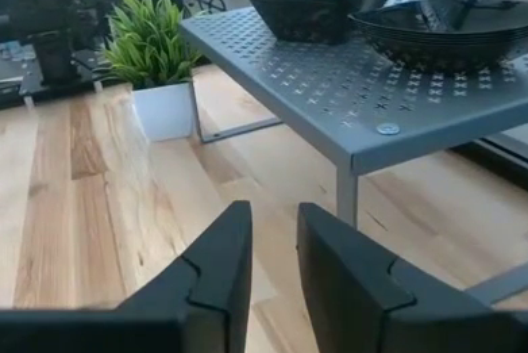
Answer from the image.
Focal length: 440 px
Can I get the width of the white pot at (161, 103) (mm)?
61 millimetres
Kindly provide the distance between the plant at (153, 58) and the white pot at (161, 103). [mm]
49 millimetres
